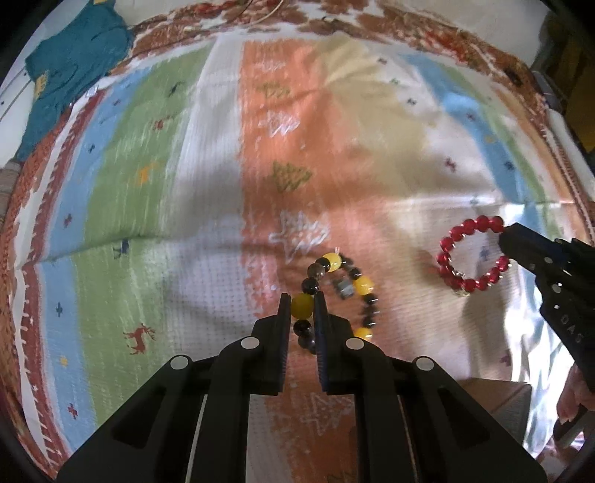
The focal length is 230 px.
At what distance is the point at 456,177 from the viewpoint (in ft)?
0.679

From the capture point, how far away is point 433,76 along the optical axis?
11.82 inches

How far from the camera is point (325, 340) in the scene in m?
0.080

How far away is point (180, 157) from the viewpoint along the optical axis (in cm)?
19.3

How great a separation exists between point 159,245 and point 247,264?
0.237 feet

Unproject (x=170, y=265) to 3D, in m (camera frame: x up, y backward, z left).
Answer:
(-0.016, -0.152, 0.099)

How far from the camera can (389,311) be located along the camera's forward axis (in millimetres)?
164

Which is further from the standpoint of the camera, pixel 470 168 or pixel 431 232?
pixel 470 168

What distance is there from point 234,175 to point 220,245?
7.0cm

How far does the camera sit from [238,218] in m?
0.164

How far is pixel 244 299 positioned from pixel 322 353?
0.310ft

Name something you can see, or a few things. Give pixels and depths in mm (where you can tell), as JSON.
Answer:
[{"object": "teal garment", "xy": [71, 71]}, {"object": "striped cloth", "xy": [186, 186], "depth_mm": 182}, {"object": "red bracelet", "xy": [456, 256]}]

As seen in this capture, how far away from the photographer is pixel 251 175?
194mm

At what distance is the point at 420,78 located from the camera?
0.285 meters

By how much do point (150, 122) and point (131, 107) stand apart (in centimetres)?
8.6

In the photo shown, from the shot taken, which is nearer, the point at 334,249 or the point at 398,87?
the point at 334,249

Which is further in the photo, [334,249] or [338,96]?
[338,96]

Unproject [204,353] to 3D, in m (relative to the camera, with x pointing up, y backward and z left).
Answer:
(-0.077, -0.139, 0.069)
